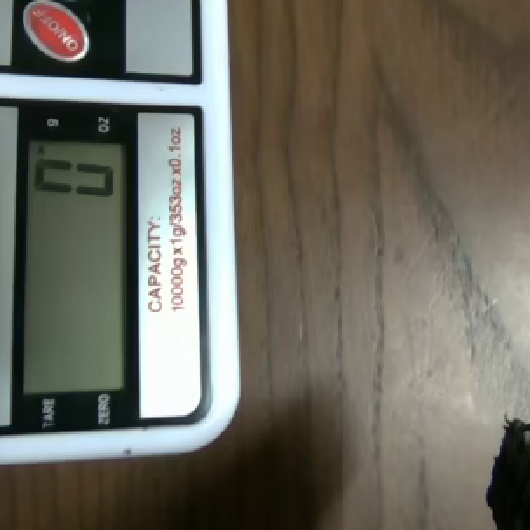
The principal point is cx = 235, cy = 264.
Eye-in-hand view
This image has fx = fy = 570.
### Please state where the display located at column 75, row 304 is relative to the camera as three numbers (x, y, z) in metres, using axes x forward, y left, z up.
(0.115, 0.032, -0.008)

